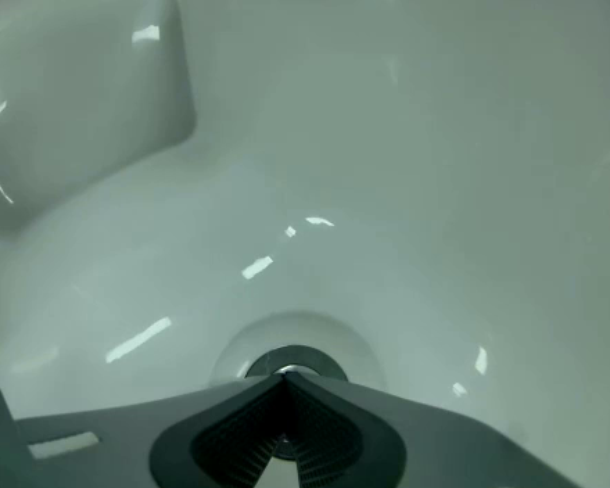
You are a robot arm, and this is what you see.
i need the depth for the point at (283,215)
(Unit: millimetres)

approximately 389 millimetres

does the point at (124,226) exceed 200 millimetres in distance from the camera
Return a boolean.

true

How far away from the viewer does the point at (165,129) sit, in millimetres?

approximately 373 millimetres

